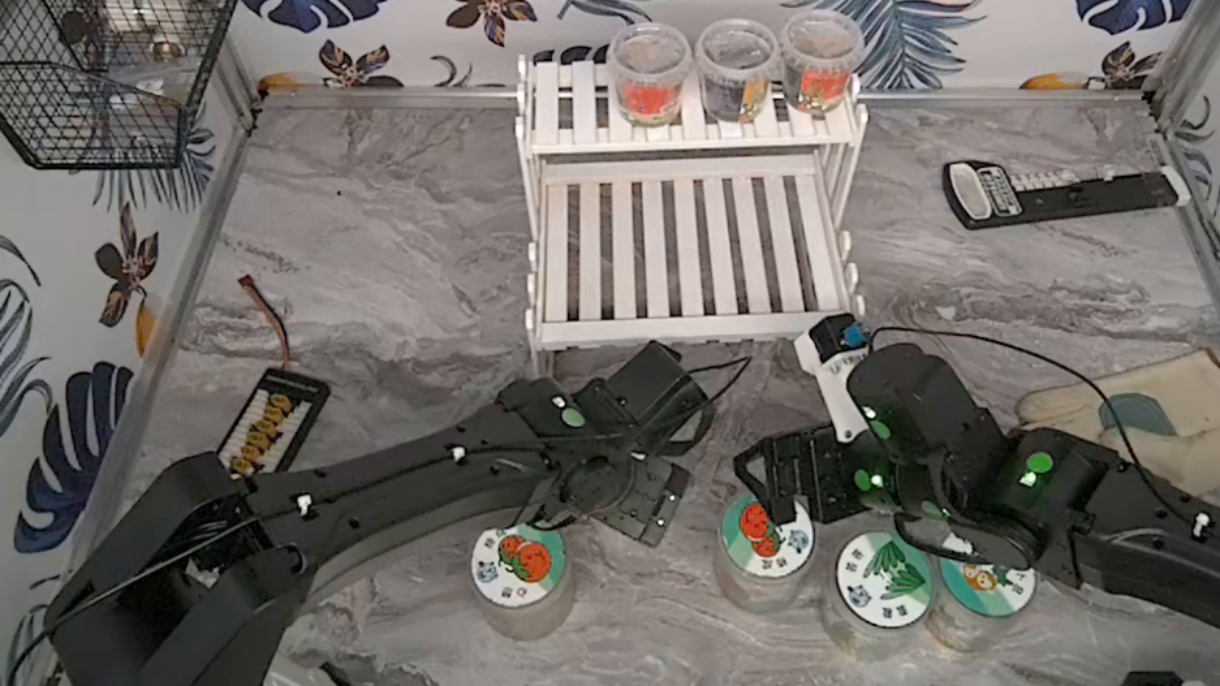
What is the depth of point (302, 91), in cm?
127.9
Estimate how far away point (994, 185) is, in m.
1.137
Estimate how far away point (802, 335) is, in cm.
76.0
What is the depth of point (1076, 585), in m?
0.575
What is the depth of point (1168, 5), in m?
1.184
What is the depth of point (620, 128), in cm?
83.2
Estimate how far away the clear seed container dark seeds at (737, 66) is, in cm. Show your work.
Edges: (737, 13), (737, 120)
Real size ~ 9.1 cm
Size in the image = 120 - 13 = 107 px
Focal length ~ 970 px
Distance = focal length * real size / size in the image = 970 * 9.1 / 107 = 82.5 cm
